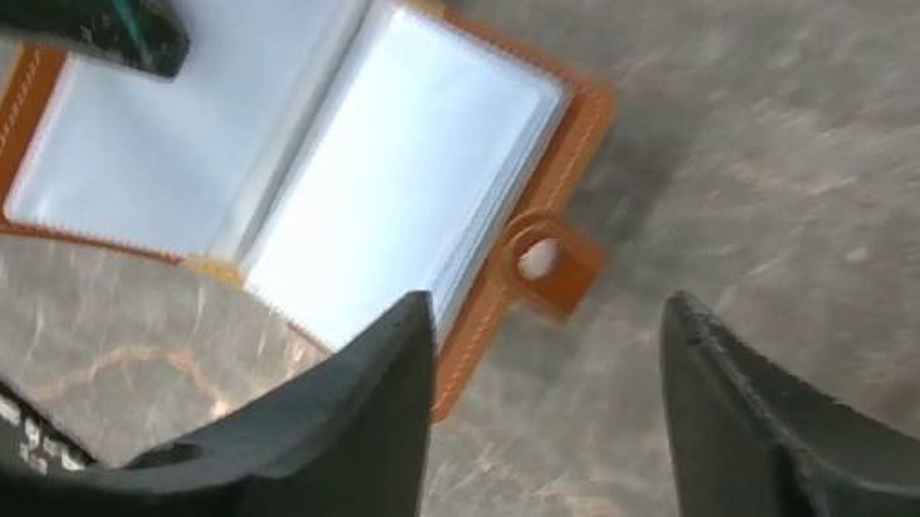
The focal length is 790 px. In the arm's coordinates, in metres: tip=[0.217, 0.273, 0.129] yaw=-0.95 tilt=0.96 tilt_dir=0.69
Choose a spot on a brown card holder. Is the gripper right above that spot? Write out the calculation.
Brown card holder: pixel (551, 292)
Where the gripper would land: (574, 296)
Error right in the image ≈ -0.007 m
Error up in the image ≈ 0.001 m
Image right, in the arm's axes = (cos(yaw), sin(yaw)) = (cos(-0.95), sin(-0.95)) = (0.582, -0.813)
Image up, in the arm's axes = (-sin(yaw), cos(yaw)) = (0.813, 0.582)
Move = error right × image right + error up × image up = -0.007 × (0.582, -0.813) + 0.001 × (0.813, 0.582) = (-0.003, 0.006) m
Target = tip + move = (0.217, 0.273) + (-0.003, 0.006) = (0.214, 0.279) m
Distance to move = √((-0.003)² + 0.006²) = 0.007 m
Lined up (within 0.02 m)? 0.007 < 0.02, so yes
